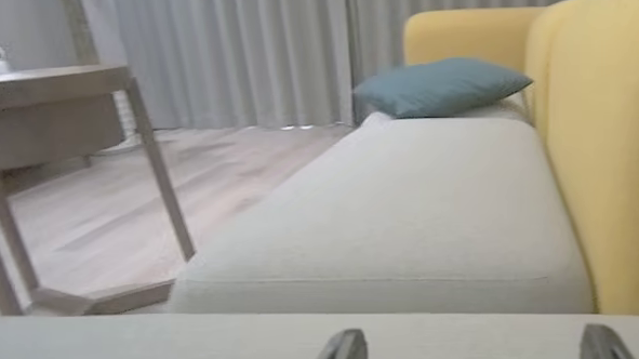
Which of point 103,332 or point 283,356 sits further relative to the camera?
point 103,332

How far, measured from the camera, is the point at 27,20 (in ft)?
11.640

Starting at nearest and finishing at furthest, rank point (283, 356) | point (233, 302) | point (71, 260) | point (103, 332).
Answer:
point (283, 356) < point (103, 332) < point (233, 302) < point (71, 260)

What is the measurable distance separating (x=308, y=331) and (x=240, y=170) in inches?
98.55

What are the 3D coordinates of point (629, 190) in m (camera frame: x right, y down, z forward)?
(0.323, 0.003, 0.519)

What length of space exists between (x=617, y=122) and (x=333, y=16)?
134.66 inches

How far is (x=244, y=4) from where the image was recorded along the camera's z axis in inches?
158.76

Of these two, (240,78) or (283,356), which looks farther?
(240,78)

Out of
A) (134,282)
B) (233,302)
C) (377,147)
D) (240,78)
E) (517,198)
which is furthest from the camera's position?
(240,78)

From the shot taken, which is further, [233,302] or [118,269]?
[118,269]

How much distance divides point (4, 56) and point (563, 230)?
334.4 centimetres

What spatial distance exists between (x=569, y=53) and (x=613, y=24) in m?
0.432

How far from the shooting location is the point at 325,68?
12.962ft

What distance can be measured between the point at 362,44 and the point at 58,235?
7.625 feet

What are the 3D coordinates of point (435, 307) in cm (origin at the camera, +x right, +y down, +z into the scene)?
(13.3, 15.0, 62.2)

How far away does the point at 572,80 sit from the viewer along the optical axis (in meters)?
0.984

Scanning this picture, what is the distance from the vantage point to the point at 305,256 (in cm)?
71.6

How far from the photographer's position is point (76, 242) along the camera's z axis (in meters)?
2.089

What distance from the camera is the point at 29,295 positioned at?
158.7 cm

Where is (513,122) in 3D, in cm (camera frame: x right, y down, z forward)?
(53.6, -17.1, 149.3)

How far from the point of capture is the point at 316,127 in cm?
406.2

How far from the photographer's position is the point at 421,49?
287.3 cm

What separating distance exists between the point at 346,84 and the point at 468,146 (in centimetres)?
275.9
